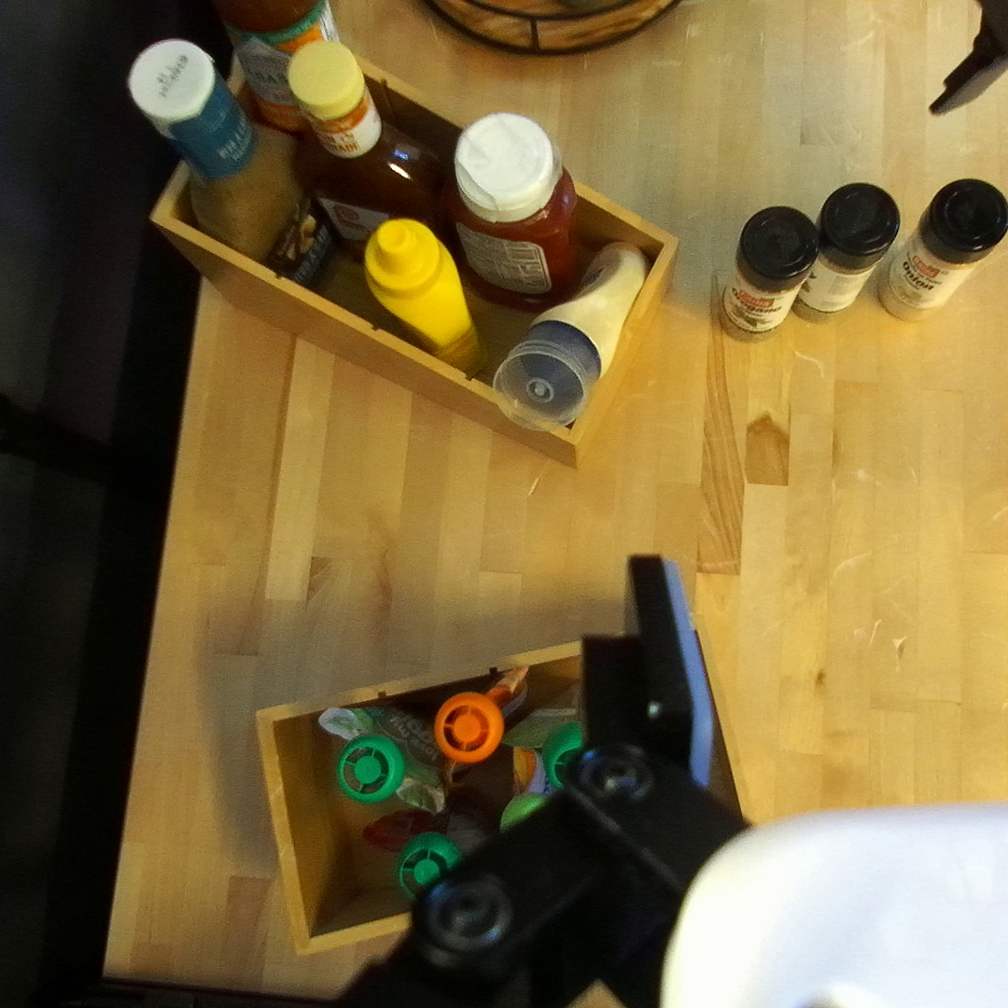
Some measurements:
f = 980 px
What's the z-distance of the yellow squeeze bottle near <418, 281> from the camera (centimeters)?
approximately 52.3 cm
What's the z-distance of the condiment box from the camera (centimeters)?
approximately 60.7 cm
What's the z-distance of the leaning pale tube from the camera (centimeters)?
approximately 56.8 cm
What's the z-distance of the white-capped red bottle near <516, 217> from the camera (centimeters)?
approximately 52.4 cm
